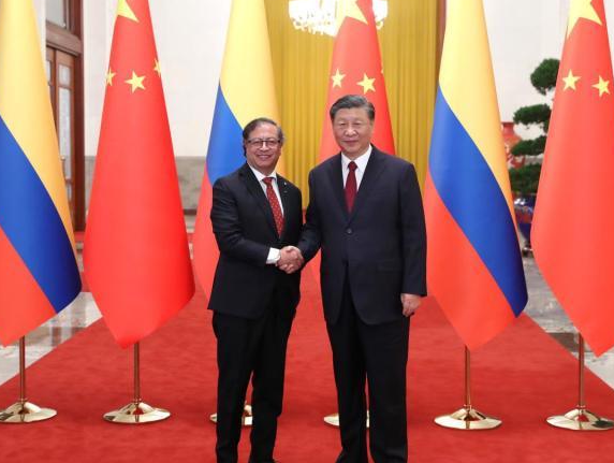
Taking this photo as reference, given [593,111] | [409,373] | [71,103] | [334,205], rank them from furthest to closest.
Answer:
1. [71,103]
2. [409,373]
3. [593,111]
4. [334,205]

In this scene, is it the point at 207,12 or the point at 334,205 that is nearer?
the point at 334,205

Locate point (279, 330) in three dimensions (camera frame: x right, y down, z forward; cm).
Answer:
(-10, 35, 321)

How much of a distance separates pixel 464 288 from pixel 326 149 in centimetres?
95

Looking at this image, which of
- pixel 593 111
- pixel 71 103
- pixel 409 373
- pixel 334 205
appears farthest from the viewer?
pixel 71 103

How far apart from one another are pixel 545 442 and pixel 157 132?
2.09 meters

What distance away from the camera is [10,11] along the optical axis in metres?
3.95

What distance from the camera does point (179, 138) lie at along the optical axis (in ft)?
51.3

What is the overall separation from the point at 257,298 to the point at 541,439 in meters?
1.45

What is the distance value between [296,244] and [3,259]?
1.48 m

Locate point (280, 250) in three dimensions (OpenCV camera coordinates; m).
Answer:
(-0.09, 0.07, 3.07)

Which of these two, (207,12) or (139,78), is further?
(207,12)

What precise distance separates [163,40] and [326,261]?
42.7 feet

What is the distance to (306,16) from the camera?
12597mm

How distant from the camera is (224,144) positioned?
422 centimetres

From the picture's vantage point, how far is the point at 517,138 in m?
11.6

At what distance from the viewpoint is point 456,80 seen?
3.94 m

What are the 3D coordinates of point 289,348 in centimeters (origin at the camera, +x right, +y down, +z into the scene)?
(-11, 73, 564)

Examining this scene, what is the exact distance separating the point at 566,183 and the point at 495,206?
0.31 metres

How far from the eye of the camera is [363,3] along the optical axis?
4.19 meters

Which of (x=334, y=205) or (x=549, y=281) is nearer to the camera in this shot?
(x=334, y=205)

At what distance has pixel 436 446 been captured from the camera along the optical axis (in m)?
3.66

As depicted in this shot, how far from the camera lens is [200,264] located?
168 inches
